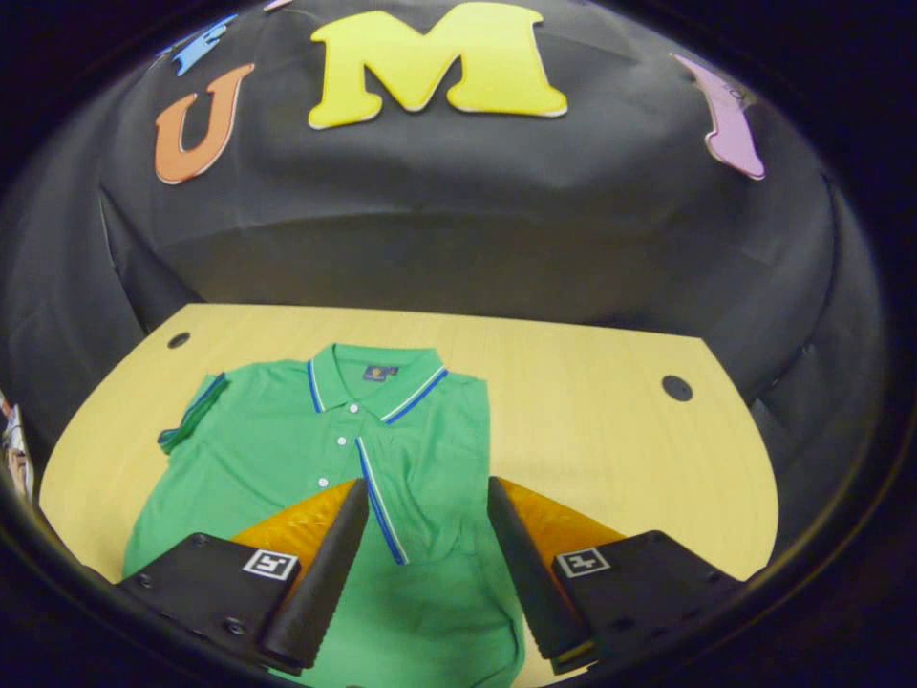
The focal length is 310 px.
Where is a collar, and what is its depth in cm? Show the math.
Position in the image: (403, 390)
Opposite edges: (308, 381), (432, 388)
Apparent size = sqrt((432 - 308)^2 + (388 - 381)^2) = 124 px
Actual size ≈ 15.5 cm
Depth = focal length * actual size / apparent size = 310 * 15.5 / 124 = 38.8 cm
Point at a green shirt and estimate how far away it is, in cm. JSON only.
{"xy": [296, 426], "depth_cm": 30.9}
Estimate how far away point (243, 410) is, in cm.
32.8
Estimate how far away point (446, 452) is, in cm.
28.1
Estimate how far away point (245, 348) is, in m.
0.440
